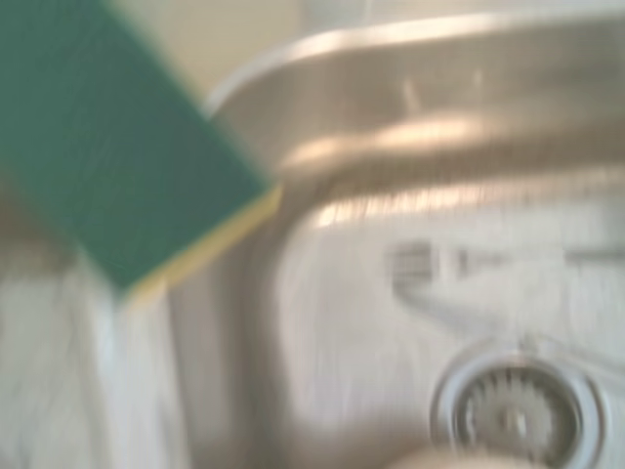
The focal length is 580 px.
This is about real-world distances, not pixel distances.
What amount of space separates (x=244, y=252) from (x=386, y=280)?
100mm

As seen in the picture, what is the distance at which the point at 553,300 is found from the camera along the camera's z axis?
1.356ft

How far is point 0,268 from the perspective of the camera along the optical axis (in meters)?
0.392

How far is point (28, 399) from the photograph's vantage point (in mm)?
390

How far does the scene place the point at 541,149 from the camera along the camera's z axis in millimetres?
412

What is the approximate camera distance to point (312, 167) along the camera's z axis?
407 mm

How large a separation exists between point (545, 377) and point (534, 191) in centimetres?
12.9

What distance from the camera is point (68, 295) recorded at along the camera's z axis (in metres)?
0.394

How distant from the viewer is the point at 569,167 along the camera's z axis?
41.8 centimetres

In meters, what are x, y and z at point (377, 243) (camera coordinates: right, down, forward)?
(0.040, 0.004, 0.407)

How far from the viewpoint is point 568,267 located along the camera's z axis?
415 mm

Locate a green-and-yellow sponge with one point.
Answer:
[112, 137]

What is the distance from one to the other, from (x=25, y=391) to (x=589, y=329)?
38.5cm

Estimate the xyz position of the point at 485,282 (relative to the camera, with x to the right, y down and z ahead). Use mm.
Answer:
(116, 31, 411)

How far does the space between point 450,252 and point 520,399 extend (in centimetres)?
11.1
